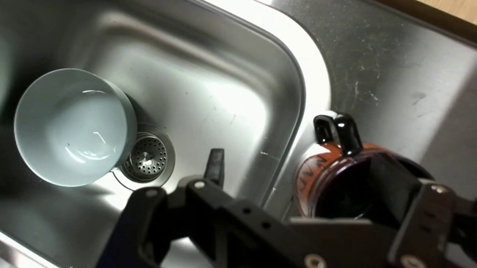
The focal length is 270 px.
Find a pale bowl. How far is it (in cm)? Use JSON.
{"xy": [71, 130], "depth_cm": 47.8}
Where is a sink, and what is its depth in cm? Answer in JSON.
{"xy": [316, 78], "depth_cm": 28.2}
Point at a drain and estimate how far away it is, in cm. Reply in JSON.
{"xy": [149, 158], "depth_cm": 47.4}
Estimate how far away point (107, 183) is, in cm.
48.2
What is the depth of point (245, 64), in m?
0.412
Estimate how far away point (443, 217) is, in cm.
9.1
